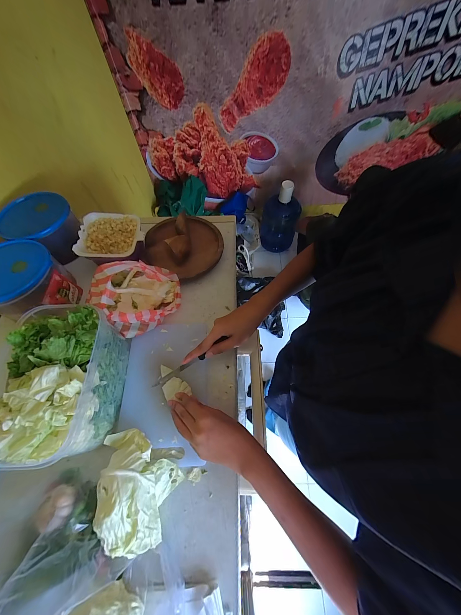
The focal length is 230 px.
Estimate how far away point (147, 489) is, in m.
0.294
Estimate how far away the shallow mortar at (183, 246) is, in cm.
53.1
